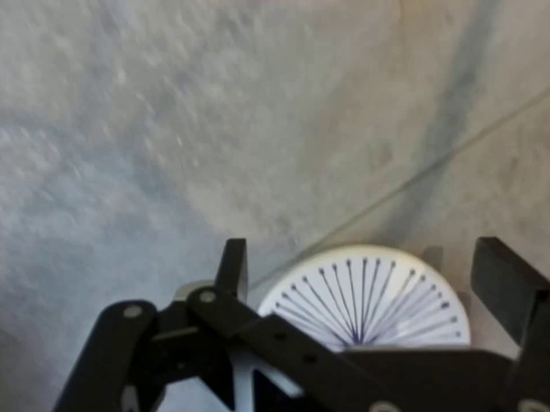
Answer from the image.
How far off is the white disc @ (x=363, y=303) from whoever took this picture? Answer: around 18.5 cm
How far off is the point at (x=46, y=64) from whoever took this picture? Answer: around 16.5 cm
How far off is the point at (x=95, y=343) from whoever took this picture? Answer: around 9.7 cm
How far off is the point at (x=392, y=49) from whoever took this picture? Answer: around 15.9 cm
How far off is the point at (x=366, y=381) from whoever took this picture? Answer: around 7.6 cm
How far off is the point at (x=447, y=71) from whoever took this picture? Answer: around 16.1 cm
